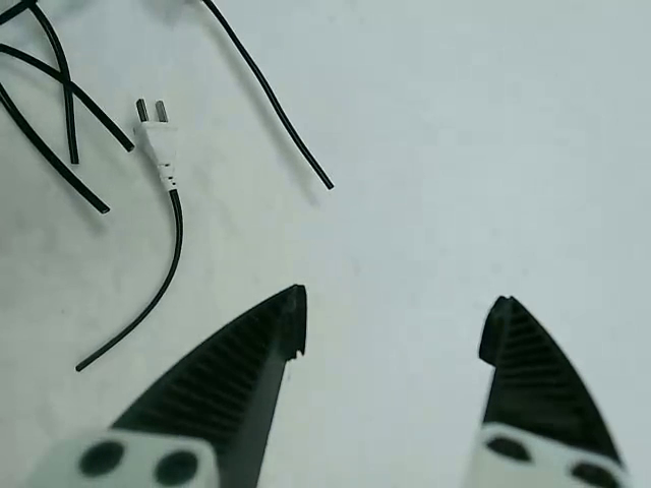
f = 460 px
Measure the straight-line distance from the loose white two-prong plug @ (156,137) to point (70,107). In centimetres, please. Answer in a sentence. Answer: From the loose white two-prong plug @ (156,137) to point (70,107) it is 5.3cm.
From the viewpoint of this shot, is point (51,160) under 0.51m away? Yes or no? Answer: yes
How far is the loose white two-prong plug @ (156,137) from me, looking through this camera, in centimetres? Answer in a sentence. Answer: From the viewpoint of this photo, the loose white two-prong plug @ (156,137) is 26.7cm away.
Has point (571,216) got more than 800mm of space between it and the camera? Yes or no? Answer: no
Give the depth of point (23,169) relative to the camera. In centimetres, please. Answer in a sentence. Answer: The range from the camera to point (23,169) is 26.8cm.
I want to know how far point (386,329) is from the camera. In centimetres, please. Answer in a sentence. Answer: Point (386,329) lies at roughly 30.3cm from the camera.
